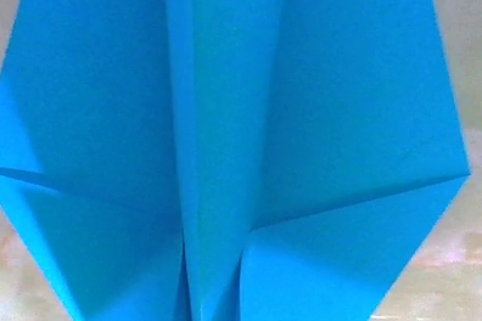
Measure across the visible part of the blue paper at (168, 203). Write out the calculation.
Real span: about 10.0 cm
Edge pixels: (0, 203), (448, 203)
Apparent span = 448 - 0 = 448 px
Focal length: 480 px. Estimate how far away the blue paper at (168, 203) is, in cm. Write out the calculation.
Depth = focal length * real span / apparent span = 480 * 10.0 / 448 = 10.7 cm
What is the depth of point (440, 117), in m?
0.108
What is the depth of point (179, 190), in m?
0.103
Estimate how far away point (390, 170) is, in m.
0.111
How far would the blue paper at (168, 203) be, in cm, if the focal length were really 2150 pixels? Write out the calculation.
Depth = focal length * real span / apparent span = 2150 * 10.0 / 448 = 48.0 cm
